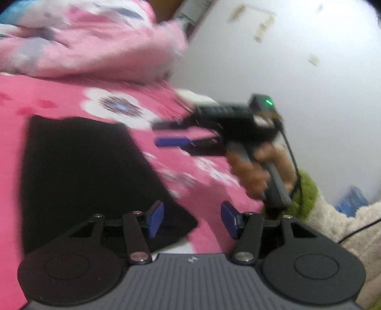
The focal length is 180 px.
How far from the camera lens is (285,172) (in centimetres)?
23.4

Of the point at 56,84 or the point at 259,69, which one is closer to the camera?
the point at 56,84

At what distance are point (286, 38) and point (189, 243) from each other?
6.042ft

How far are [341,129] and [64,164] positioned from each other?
1680mm

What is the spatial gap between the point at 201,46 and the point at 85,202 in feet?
7.118

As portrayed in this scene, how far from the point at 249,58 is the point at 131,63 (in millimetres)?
1375

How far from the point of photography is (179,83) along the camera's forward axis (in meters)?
2.047

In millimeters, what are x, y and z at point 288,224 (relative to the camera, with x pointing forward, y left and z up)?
(80, -51, -32)

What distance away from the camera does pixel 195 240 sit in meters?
0.237

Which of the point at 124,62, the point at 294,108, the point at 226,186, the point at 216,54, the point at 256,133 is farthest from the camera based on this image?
the point at 216,54

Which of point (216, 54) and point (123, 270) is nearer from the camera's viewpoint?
point (123, 270)

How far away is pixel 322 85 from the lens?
43.25 inches

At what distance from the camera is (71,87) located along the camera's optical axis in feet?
1.349

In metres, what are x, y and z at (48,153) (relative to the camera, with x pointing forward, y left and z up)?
(0.200, 0.211, 0.015)

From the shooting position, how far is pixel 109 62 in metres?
0.478

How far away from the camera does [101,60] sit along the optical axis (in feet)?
1.469

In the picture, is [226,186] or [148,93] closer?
[226,186]

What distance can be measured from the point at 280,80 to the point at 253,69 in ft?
0.969

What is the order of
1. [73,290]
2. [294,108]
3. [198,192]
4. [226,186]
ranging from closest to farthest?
[73,290] < [198,192] < [226,186] < [294,108]

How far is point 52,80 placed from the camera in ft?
1.244

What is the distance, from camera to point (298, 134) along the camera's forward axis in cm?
131.1

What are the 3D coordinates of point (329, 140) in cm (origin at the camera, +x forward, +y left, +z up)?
(114.3, -114.5, 18.9)

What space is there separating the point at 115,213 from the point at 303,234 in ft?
0.659
